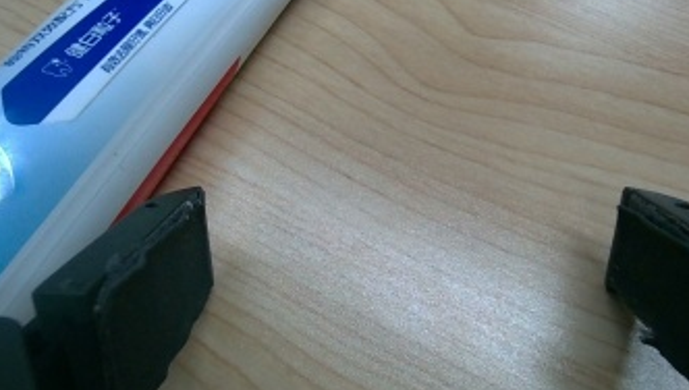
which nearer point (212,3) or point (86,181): point (86,181)
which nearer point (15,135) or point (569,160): point (15,135)
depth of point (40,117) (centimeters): 9
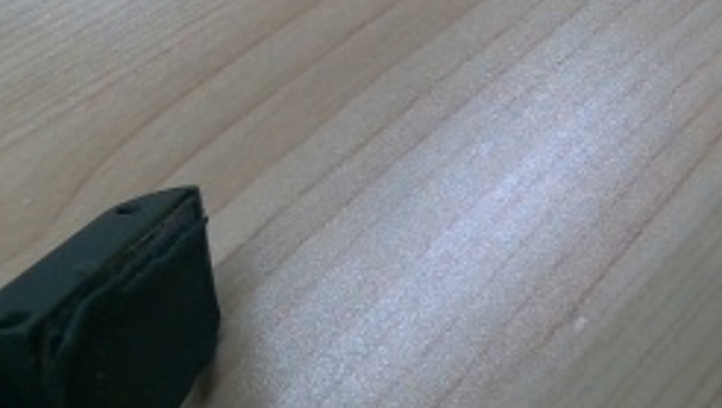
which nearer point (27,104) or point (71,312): point (71,312)
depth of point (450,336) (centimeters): 10
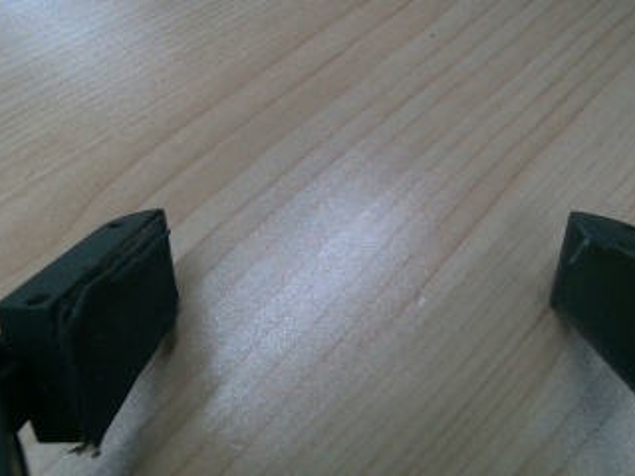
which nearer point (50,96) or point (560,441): point (560,441)
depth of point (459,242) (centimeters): 11
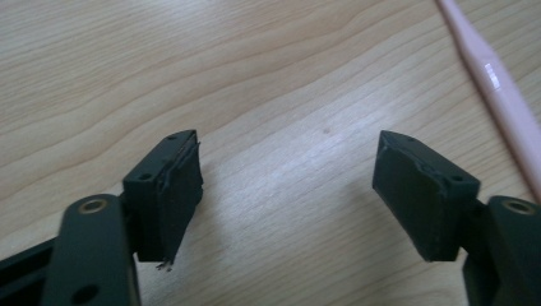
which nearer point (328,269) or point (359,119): point (328,269)
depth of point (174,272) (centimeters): 10
